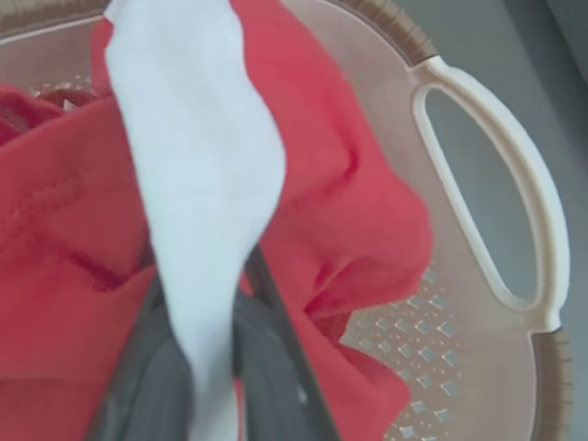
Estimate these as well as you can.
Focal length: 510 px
- depth of the point at [428, 342]
(in millimeters) Answer in JSON.
- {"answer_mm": 257}
- what depth is the point at [357, 53] at
(in millimeters) Answer in JSON.
- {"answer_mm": 223}
- Guess how far the point at [447, 279] is from the lens. (in millimeters) Answer in JSON.
- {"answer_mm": 242}
- Need the camera-distance difference: the point at [562, 150] minus the point at [477, 313]. (in millimeters) Answer in JSON.
- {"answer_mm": 219}
- what is distance of the point at [552, 372] to the camera
(in millimeters) Answer in JSON.
- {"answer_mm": 213}
- How far is the point at [530, 319] from me, looking through this camera, in millimeters? Answer in JSON.
- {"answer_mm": 218}
- what's the real distance the point at [428, 342] to the point at [562, 150]
(in millimeters) Answer in JSON.
- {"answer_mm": 277}
- Could you tell me how far apart the point at [530, 319] and the point at [357, 53] really are, in millimeters? Answer in JSON.
- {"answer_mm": 129}
